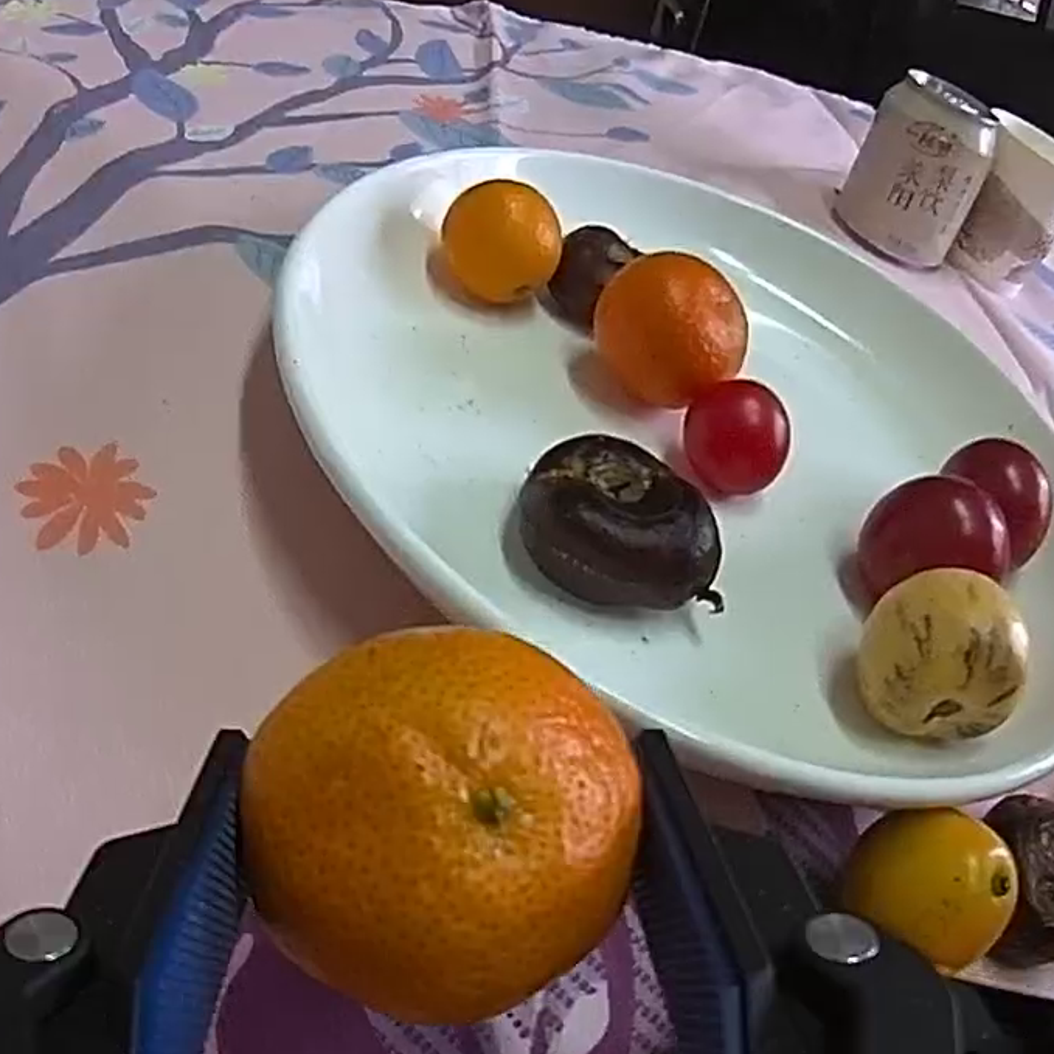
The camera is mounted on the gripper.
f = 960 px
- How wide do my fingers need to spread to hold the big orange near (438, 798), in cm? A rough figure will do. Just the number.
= 4
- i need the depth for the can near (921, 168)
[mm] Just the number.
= 390
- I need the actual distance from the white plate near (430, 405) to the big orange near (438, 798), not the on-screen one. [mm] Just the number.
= 164
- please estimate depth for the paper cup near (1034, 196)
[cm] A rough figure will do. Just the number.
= 39
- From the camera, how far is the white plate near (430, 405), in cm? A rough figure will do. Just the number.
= 25
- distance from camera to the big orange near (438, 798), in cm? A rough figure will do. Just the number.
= 9
